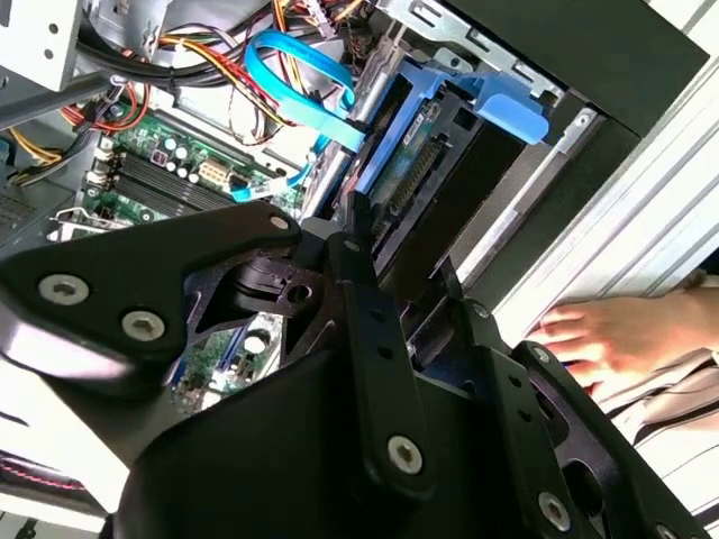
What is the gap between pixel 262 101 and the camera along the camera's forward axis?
262mm

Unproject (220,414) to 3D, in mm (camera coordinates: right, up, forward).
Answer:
(-20, -22, 65)

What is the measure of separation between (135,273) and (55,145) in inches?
13.45

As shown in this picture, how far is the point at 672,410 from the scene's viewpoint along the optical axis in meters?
0.573

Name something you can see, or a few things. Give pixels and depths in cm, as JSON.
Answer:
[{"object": "blue rail", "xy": [493, 109], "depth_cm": 10.7}]

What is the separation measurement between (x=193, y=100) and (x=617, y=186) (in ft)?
1.158

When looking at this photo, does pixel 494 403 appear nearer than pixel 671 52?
Yes

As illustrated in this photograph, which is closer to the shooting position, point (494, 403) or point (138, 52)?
point (494, 403)

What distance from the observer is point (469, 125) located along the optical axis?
0.117 meters

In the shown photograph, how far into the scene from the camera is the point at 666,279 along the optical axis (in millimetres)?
430

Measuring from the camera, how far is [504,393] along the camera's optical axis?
89mm

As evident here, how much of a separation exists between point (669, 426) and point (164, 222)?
68.2cm

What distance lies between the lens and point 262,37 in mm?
187

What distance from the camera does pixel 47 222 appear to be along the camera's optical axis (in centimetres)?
33.3

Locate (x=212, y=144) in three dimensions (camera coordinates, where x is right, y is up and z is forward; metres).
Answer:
(-0.111, 0.094, 0.338)

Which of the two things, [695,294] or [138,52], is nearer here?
[138,52]

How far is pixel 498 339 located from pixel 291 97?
0.380 feet

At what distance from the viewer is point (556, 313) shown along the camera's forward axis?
434 millimetres
